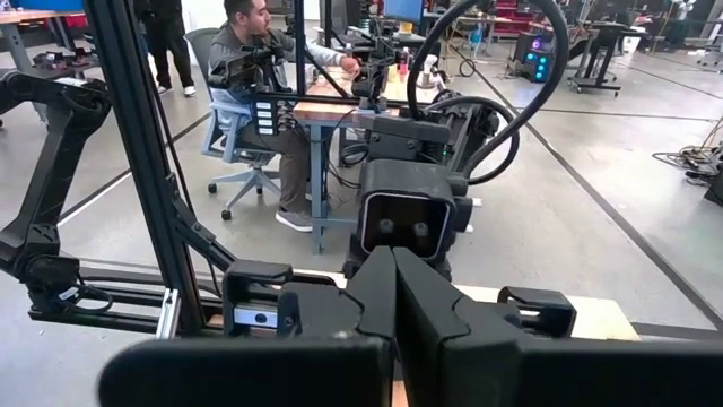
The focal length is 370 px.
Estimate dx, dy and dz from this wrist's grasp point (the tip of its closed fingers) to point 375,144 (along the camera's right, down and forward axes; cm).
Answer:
(0.0, -5.7, 13.8)

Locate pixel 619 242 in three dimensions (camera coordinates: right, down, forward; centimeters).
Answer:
(166.9, 26.5, 233.9)

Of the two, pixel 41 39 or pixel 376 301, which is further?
pixel 41 39

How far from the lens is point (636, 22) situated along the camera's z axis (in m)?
5.899

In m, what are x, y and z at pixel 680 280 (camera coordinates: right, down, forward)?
(1.797, 0.446, 2.039)

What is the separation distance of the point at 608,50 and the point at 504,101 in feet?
6.498

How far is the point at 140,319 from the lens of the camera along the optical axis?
60.0 centimetres

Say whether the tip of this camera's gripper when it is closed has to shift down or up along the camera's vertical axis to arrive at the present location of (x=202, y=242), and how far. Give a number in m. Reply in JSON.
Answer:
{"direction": "down", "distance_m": 0.037}

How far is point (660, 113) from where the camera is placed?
15.604 feet

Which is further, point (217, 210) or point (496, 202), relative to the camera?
point (496, 202)

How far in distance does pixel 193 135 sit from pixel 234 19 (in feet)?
6.558

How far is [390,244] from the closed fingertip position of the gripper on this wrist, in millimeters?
92

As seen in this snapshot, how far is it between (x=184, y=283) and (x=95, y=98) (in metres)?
0.323

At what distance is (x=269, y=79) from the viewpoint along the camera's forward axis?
1825 millimetres

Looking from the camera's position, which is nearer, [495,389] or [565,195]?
[495,389]

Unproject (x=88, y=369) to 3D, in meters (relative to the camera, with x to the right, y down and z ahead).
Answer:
(-1.052, 0.652, 1.413)

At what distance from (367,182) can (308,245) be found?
1.959 metres

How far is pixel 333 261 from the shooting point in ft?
6.563

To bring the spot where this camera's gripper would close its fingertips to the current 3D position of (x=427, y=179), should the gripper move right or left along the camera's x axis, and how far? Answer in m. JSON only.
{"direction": "right", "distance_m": 0.025}

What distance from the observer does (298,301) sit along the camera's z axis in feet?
0.553

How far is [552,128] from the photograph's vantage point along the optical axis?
4.184 metres

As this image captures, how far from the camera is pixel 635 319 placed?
178.0cm

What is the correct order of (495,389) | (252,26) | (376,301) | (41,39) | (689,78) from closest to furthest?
(495,389) < (376,301) < (252,26) < (41,39) < (689,78)

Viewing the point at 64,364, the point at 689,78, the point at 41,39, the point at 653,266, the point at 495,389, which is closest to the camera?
the point at 495,389

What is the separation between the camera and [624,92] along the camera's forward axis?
5.501m

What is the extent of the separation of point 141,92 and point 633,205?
3.280m

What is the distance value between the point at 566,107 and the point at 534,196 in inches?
107.69
